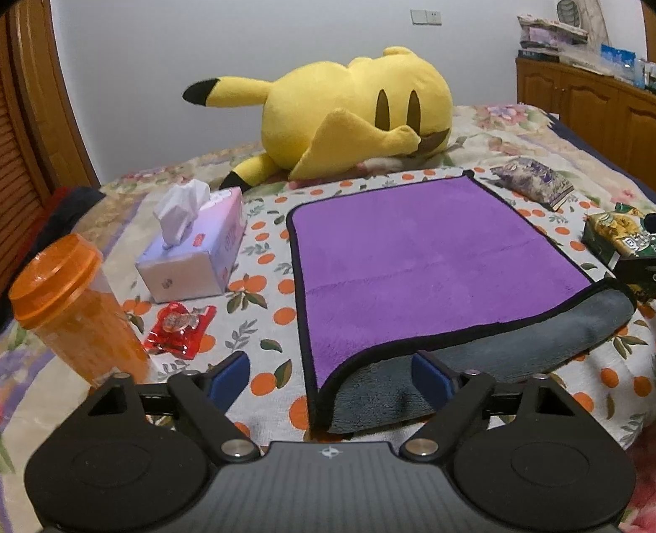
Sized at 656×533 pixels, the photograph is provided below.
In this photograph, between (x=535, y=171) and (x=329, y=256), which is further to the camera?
(x=535, y=171)

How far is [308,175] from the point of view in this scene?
0.537 metres

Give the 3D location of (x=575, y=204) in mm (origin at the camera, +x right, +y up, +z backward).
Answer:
(392, 106, -373)

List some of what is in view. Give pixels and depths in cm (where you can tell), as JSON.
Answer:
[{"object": "yellow plush toy", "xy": [350, 115], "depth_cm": 44.0}, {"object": "wooden cabinet", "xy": [589, 107]}, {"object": "red wrapper", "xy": [180, 329], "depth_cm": 25.8}, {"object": "tissue box", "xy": [195, 253], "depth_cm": 28.1}, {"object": "orange cup", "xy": [73, 308], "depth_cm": 14.6}, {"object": "purple towel", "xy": [430, 266], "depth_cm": 29.5}]

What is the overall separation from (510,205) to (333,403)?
14.31 inches

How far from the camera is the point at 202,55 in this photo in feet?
3.960

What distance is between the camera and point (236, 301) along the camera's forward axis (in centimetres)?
29.9

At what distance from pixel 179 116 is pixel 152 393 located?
1697 mm

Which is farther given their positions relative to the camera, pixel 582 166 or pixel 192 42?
pixel 192 42

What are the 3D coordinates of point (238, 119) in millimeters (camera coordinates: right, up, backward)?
(-461, 769, -1450)

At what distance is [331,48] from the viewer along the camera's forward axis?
129.1cm

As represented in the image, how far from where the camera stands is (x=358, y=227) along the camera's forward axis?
1.209 ft

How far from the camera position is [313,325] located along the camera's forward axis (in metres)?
0.256

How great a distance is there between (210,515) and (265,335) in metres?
0.225

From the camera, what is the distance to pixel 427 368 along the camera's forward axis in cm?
12.4

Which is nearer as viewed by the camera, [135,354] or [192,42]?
[135,354]

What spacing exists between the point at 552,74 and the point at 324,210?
1676mm

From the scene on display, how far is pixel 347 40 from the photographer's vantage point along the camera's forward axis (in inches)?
50.02
